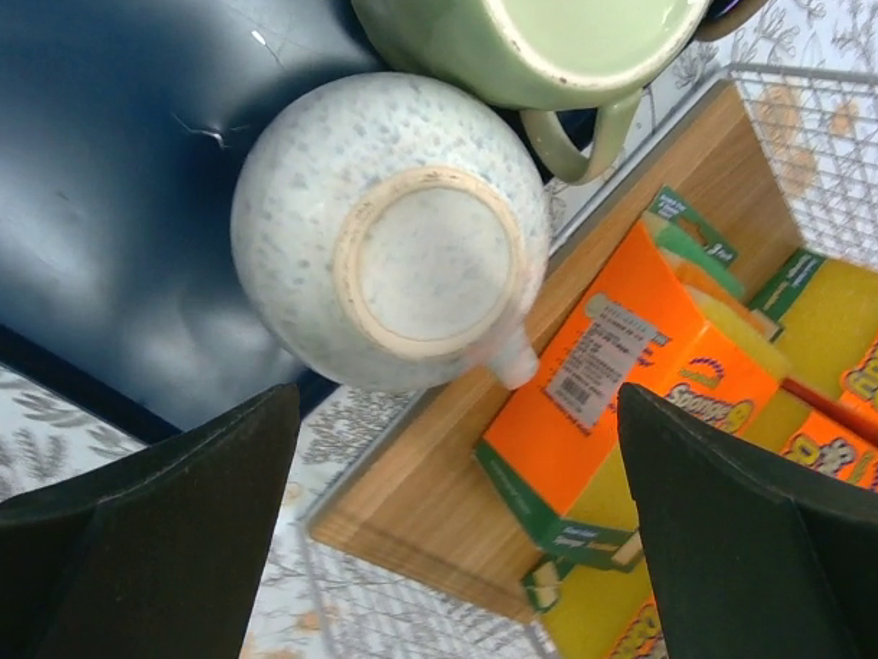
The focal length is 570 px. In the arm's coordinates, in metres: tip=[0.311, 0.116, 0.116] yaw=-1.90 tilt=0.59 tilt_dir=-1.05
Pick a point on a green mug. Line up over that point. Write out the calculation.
Green mug: pixel (534, 26)
Spot straight below the gripper: (435, 364)
Error right in the picture ≈ 0.025 m
Error up in the picture ≈ 0.087 m
Picture right, in the arm's axes = (cos(yaw), sin(yaw)) = (cos(-1.90), sin(-1.90)) = (-0.323, -0.946)
Picture up, in the arm's axes = (-sin(yaw), cos(yaw)) = (0.946, -0.323)
Move = error right · picture right + error up · picture up = 0.025 · (-0.323, -0.946) + 0.087 · (0.946, -0.323) = (0.074, -0.052) m
Target = tip + move = (0.311, 0.116) + (0.074, -0.052) = (0.385, 0.064) m
Length of the move = √(0.074² + (-0.052)²) = 0.090 m
Lined up before the move (within 0.02 m)? 0.090 ≥ 0.02, so no
